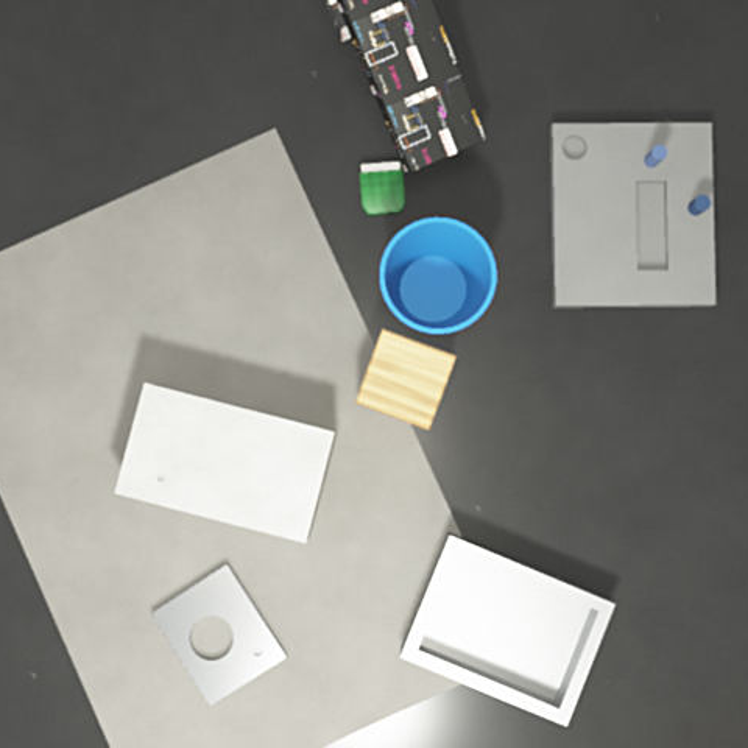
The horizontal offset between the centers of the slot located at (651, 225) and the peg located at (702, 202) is 35 millimeters.
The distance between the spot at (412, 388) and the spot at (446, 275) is 104 millimeters.
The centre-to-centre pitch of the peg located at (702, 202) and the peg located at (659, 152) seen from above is 48 millimeters.
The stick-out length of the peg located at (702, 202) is 18 millimeters.
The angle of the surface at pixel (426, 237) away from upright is 10 deg.
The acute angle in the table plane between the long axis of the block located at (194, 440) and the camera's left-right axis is 15 deg.
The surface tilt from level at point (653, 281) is 0 deg.
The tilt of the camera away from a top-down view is 3 deg.
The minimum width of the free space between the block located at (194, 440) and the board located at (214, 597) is 34 millimeters.
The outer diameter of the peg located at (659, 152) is 11 millimeters.
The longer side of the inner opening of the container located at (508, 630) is 108 millimeters.
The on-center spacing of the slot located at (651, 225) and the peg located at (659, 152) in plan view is 48 millimeters.
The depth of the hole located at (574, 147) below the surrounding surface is 7 millimeters.
